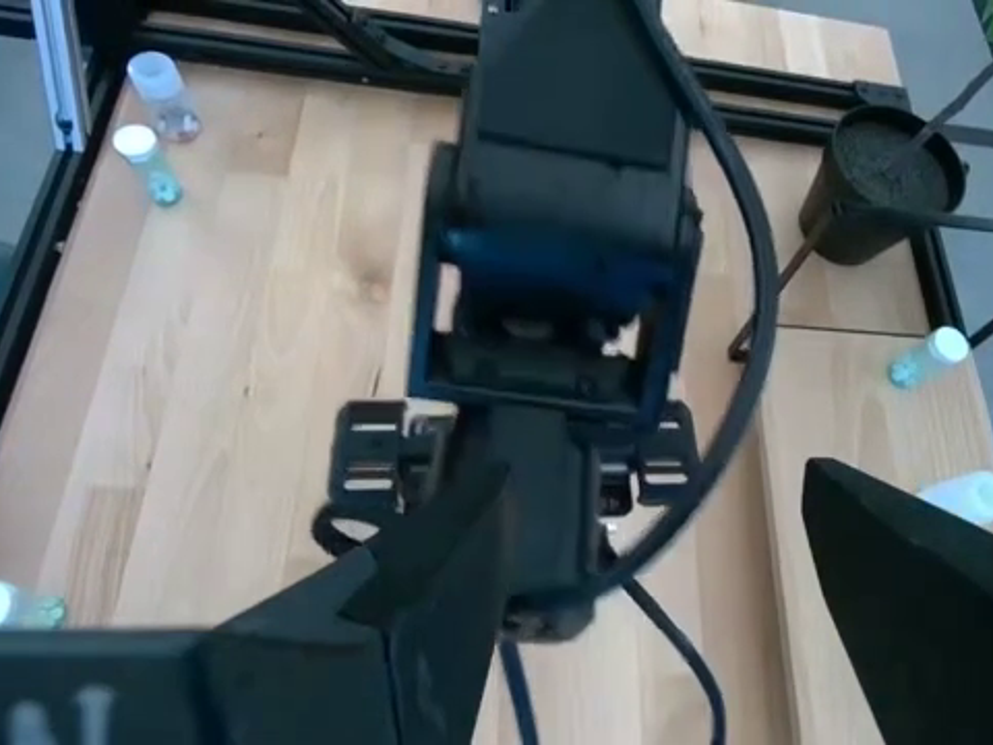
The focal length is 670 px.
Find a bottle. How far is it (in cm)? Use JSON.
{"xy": [940, 350], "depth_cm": 48.3}
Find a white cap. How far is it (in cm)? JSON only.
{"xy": [154, 75], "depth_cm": 49.7}
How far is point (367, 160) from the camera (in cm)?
57.2
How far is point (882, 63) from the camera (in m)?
0.745
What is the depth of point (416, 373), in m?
0.201
